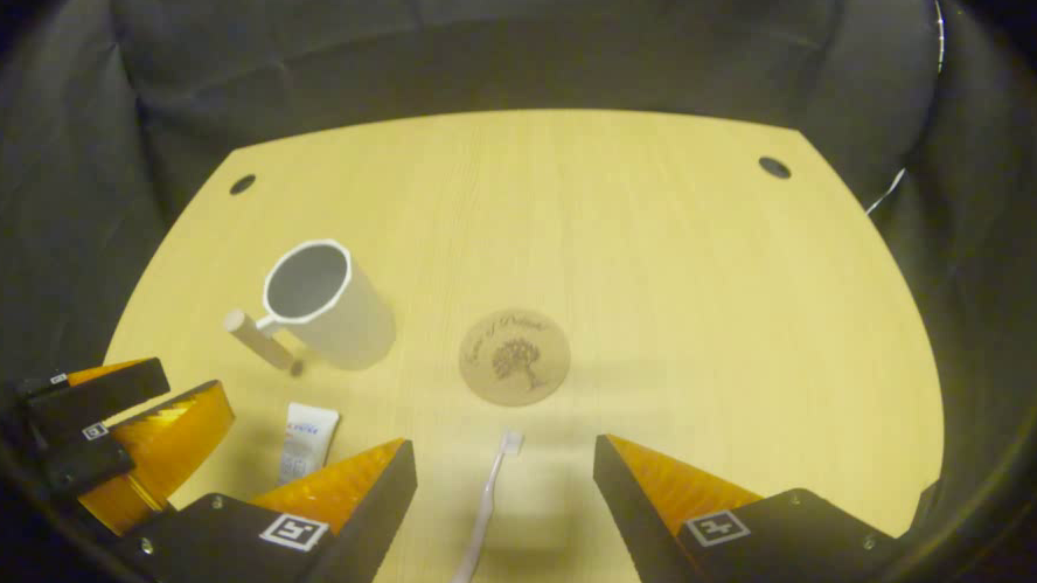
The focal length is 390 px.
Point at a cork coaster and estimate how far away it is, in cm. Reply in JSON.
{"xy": [515, 346], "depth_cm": 30.2}
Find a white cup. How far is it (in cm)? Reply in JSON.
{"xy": [345, 334], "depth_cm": 26.1}
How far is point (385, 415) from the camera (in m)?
0.282
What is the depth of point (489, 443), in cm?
25.9
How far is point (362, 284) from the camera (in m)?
0.261
